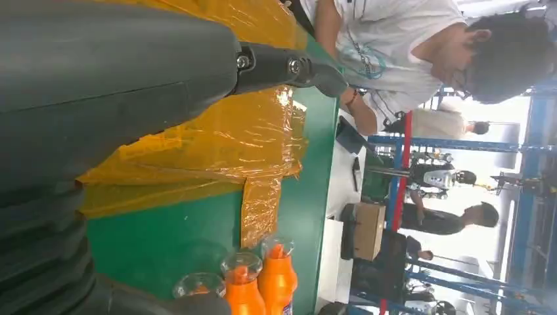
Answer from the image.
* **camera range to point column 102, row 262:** 0.256 m.
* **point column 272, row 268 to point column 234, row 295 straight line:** 0.104 m.
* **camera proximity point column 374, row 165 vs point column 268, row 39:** Point column 268, row 39.
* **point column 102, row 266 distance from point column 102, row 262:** 0.004 m.
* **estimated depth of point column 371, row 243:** 1.061 m.
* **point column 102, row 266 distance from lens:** 0.257 m.
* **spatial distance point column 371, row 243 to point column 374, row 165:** 1.274 m.
